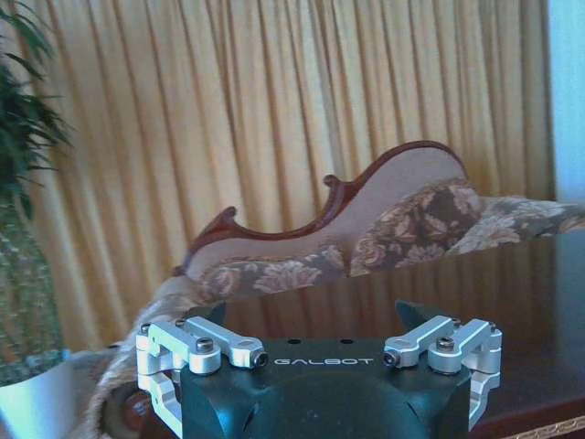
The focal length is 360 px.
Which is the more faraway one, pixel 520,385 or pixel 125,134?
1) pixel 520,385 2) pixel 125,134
2

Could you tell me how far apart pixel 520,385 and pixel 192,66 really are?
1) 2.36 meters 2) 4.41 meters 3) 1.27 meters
1

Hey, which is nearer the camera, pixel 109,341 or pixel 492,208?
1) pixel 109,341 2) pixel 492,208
2

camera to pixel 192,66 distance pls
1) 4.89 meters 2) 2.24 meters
2

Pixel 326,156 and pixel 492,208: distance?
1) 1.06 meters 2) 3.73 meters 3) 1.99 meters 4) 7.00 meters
1

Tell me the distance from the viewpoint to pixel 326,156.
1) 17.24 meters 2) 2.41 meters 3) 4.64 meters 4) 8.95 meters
2

